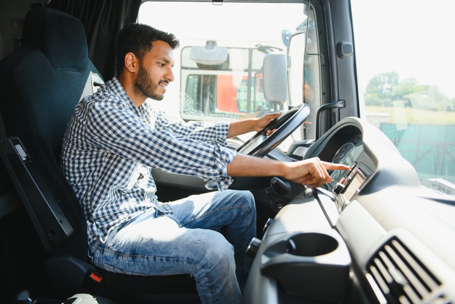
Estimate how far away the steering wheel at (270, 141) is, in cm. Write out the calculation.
Edge pixels: (246, 154), (309, 106)
Physical span ≈ 31.6 cm
Span in pixels = √((309 − 246)² + (154 − 106)²) = 79 px
Focal length ≈ 340 px
Depth = focal length × physical span ÷ span in pixels = 340 × 31.6 ÷ 79 = 136.0 cm
